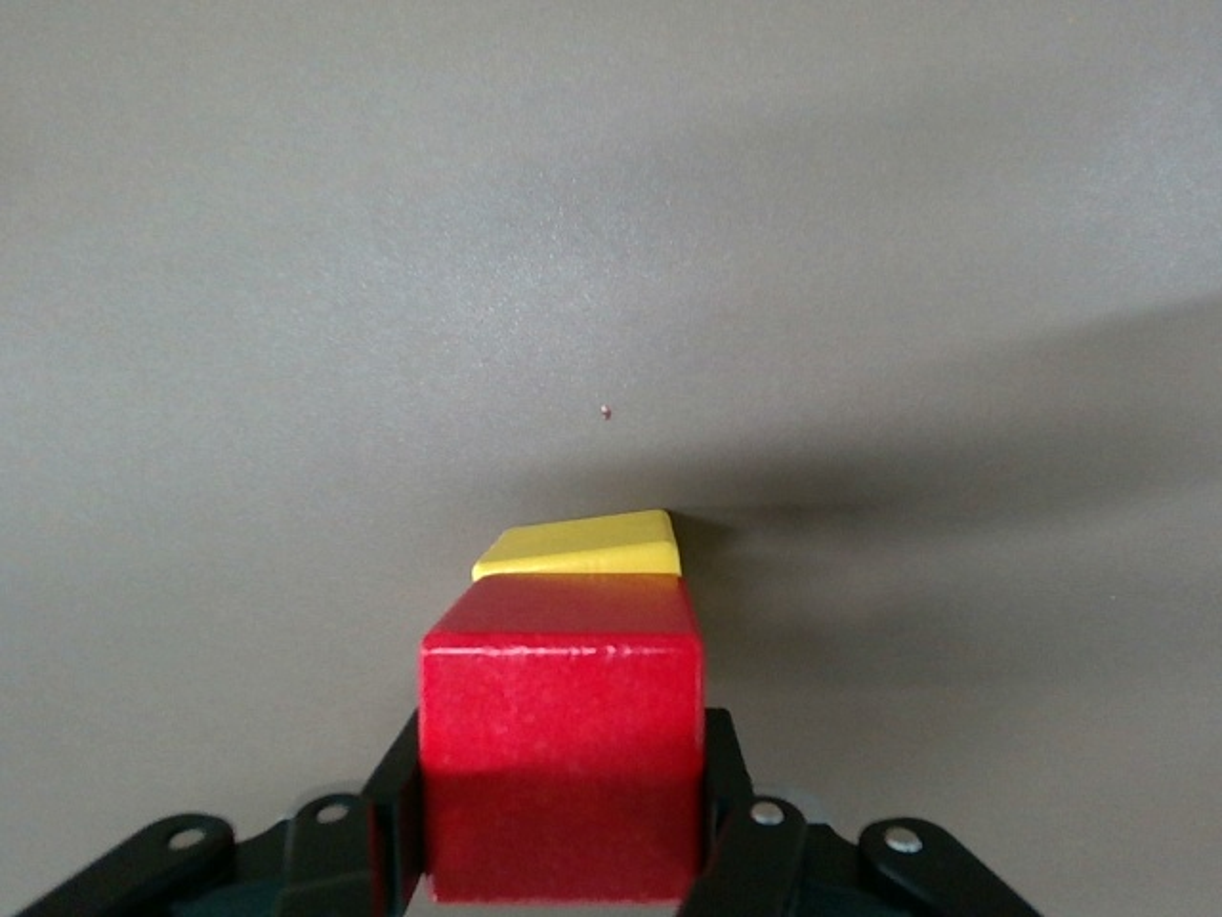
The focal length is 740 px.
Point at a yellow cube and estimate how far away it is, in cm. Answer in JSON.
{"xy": [631, 543], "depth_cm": 18.3}
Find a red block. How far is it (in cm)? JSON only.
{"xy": [562, 682], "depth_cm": 12.5}
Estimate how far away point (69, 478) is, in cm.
22.1
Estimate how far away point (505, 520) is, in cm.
21.9
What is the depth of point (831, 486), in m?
0.216
